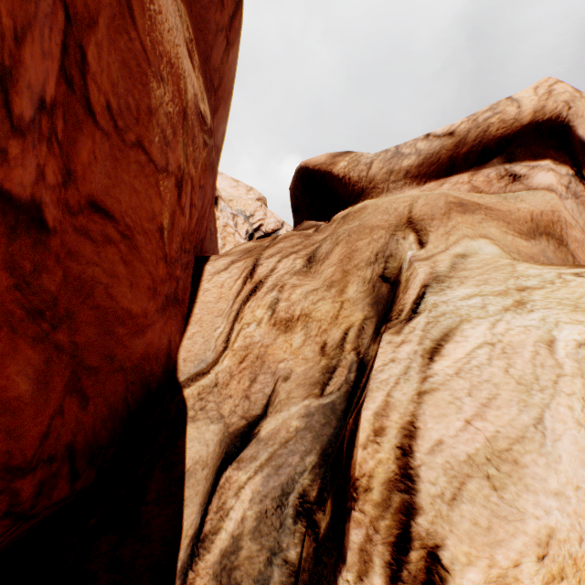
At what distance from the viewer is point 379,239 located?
16.0 ft

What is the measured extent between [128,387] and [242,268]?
3.08 m

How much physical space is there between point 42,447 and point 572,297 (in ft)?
17.9

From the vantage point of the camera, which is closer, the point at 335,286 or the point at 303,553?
the point at 303,553

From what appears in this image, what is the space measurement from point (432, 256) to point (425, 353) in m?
2.09

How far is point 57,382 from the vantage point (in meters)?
2.68

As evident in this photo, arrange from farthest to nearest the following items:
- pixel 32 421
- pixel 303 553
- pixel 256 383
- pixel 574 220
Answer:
pixel 574 220 → pixel 256 383 → pixel 303 553 → pixel 32 421

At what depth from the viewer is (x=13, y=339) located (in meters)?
2.12

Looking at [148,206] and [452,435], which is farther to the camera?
[148,206]

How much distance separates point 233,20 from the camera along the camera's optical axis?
684 cm

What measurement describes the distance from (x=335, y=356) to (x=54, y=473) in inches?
138

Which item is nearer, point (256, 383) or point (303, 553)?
point (303, 553)

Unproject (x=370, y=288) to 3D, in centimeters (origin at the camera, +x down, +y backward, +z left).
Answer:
(-7, -467, -125)

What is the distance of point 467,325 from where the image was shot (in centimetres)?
289

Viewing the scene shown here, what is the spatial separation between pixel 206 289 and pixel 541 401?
532cm

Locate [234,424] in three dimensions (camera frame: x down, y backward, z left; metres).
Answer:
(1.96, -4.35, 0.86)

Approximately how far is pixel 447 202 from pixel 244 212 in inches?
1506

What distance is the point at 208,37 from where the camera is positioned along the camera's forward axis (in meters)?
5.82

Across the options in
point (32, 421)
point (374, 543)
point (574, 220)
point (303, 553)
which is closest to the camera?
point (374, 543)

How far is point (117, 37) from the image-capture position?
2779 millimetres

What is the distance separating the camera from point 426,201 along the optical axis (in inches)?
202

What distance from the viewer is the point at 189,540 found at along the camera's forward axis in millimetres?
3488

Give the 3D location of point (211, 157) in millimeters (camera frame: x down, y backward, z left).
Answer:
(-2856, -6195, 1713)
